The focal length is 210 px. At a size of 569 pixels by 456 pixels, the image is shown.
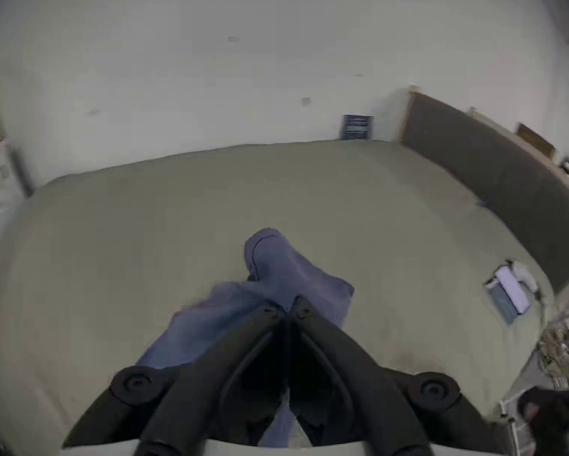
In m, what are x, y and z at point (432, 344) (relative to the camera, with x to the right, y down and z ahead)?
(0.283, 0.232, 0.311)

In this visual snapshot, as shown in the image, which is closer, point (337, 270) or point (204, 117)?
point (337, 270)

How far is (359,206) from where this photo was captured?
590 millimetres

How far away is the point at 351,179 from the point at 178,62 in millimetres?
801

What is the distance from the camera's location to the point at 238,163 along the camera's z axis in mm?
747

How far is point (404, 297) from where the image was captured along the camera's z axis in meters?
0.387

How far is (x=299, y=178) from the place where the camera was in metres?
0.679

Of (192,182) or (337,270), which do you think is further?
(192,182)

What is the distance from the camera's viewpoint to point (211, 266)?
0.423 metres

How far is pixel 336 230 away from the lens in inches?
20.40

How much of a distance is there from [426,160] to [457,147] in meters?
0.177

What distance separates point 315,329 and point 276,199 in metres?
0.531

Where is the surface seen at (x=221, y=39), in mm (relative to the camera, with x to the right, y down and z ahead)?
(-245, -705, 575)

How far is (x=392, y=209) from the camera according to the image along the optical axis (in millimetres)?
583

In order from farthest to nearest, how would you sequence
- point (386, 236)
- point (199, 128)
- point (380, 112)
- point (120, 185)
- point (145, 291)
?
point (380, 112) → point (199, 128) → point (120, 185) → point (386, 236) → point (145, 291)

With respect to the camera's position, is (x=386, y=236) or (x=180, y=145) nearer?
(x=386, y=236)

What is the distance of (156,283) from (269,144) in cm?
73.2

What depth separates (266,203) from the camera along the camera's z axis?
0.580 metres

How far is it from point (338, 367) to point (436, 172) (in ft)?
3.187

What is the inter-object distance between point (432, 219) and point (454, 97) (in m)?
1.198

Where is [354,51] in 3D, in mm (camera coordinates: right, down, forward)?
(318, -795, 713)

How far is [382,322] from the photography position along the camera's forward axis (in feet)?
1.156

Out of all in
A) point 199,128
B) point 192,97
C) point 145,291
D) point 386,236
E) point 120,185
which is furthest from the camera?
point 199,128
